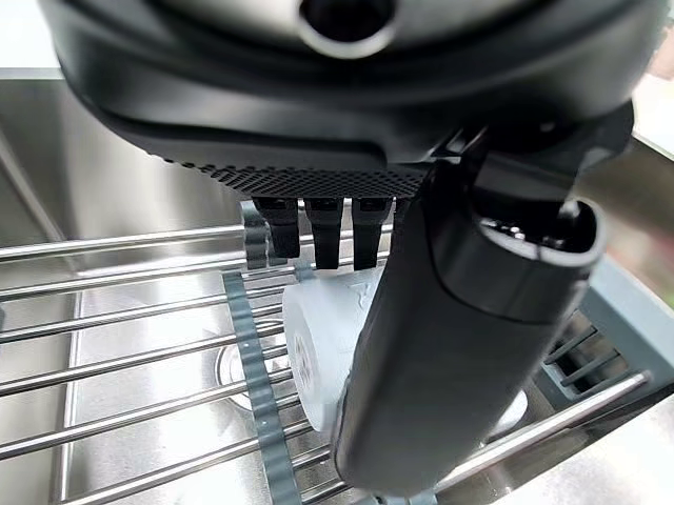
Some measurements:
**Question:** Which of the point at [353, 298] and the point at [538, 67] is at the greater distance from the camera?
**Answer:** The point at [353, 298]

**Question:** At what distance from the camera does the point at [449, 483] appear (centimeters)?
**Answer:** 12.3cm

**Question:** please estimate depth for the point at [483, 423]
[centimeters]
**Answer:** 8.2cm

**Question:** I want to know how far the point at [293, 286] is from the camera. [centimeters]
**Answer:** 15.3cm

**Question:** What's the depth to the point at [226, 51] (centimeters)?
**Answer:** 4.5cm

**Question:** Find the distance between the point at [83, 61] and the point at [226, 51]. [centimeters]
**Answer:** 2.2cm

**Question:** Length of the straight line joining the point at [538, 67] and the point at [293, 286] (centimeters)?
**Answer:** 12.7cm

**Question:** please estimate depth for the point at [83, 61]
[centimeters]
**Answer:** 4.7cm

